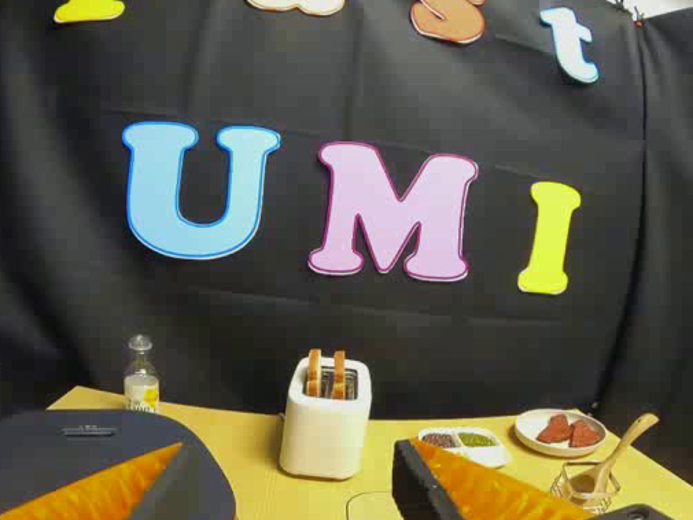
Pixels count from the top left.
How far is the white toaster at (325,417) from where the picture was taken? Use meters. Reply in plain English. Around 0.591 m.
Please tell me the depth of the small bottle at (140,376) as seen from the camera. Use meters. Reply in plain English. Maybe 0.696 m.
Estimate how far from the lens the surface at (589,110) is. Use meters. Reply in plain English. That's 0.880 m.
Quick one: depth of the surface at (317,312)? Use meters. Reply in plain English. Roughly 0.866 m from the viewpoint.
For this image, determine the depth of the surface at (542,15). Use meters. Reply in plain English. 0.872 m or so.
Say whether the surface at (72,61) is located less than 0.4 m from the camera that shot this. Nope.
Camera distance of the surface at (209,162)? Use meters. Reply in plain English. 0.845 m from the camera.
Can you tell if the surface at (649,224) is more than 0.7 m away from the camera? Yep.
